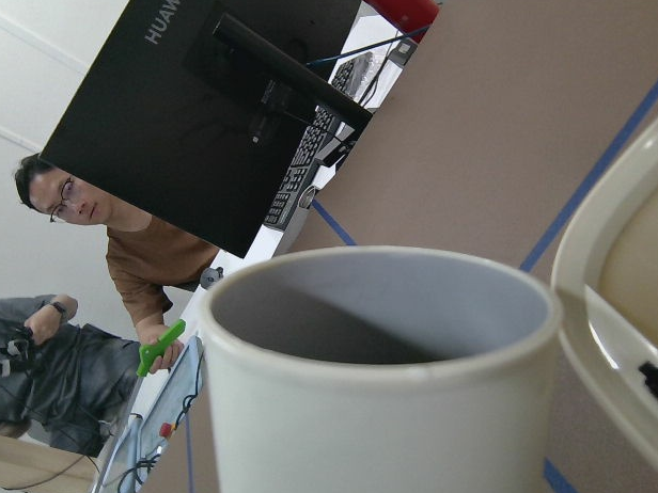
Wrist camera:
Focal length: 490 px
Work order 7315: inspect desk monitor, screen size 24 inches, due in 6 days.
Which is further off, the spot at pixel (544, 133) or the spot at pixel (201, 163)?
=> The spot at pixel (201, 163)
I want to know how far the brown shirt at pixel (139, 260) is from the camera. Say it as you would aloud.
=> One hundred fifty-eight centimetres
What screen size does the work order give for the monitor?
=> 24 inches
The black flat monitor at pixel (215, 99) is how far from the camera? Say it as you would aloud.
=> Seventy-five centimetres
What's the range from the camera to the spot at pixel (342, 222)? Say it as you would aloud.
=> Sixty-four centimetres
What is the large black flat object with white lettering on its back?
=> It is a computer monitor seen from behind.
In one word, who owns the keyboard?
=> Unknown
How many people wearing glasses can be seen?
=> One person wearing glasses can be seen.
